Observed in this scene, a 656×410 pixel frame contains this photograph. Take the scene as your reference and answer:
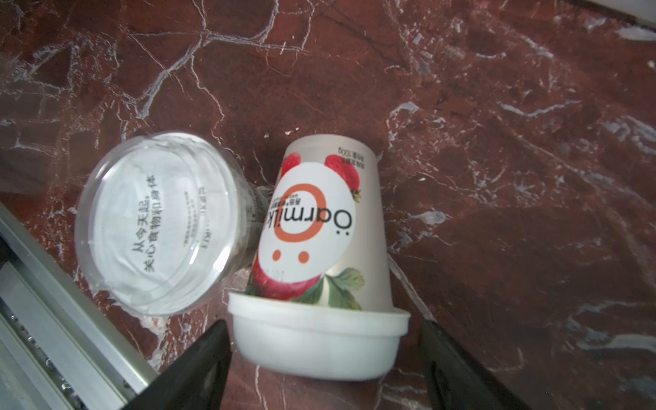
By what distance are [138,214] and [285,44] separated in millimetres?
137

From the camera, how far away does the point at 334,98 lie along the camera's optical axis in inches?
5.97

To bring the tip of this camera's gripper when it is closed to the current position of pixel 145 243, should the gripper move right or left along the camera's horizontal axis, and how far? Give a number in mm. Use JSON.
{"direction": "left", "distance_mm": 77}

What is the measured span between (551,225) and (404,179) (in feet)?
0.25

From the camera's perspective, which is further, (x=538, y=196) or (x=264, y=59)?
(x=264, y=59)

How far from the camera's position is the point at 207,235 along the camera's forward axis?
9.3cm

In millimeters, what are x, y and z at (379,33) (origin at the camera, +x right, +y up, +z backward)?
(38, 103, -151)

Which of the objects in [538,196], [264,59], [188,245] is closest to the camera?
[188,245]

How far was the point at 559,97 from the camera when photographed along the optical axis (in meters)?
0.13

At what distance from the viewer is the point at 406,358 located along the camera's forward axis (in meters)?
0.12

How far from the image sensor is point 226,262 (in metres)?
0.09

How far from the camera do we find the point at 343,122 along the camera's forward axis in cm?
14.8

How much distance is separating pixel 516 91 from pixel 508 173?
0.04 m

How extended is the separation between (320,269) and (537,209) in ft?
0.41

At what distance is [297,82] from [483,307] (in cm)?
16.8

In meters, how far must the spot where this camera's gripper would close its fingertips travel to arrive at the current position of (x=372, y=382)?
0.06

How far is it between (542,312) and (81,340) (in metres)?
0.29

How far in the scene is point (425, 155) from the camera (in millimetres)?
136

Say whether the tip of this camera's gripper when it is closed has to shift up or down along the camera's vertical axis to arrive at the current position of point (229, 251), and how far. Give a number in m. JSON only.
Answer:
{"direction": "up", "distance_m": 0.032}

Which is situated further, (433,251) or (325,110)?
(325,110)

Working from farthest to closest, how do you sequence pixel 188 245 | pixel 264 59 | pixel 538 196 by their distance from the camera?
1. pixel 264 59
2. pixel 538 196
3. pixel 188 245

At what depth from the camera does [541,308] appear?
0.12 m

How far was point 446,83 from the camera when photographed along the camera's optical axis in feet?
0.46

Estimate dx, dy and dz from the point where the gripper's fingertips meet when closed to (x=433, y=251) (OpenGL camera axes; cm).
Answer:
(6.1, 2.5, -3.3)

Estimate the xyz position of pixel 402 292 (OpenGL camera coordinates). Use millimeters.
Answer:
(44, -47, -128)

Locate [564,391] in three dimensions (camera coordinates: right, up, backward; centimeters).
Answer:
(11.5, -8.4, -10.9)

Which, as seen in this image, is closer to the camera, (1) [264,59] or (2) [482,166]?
(2) [482,166]
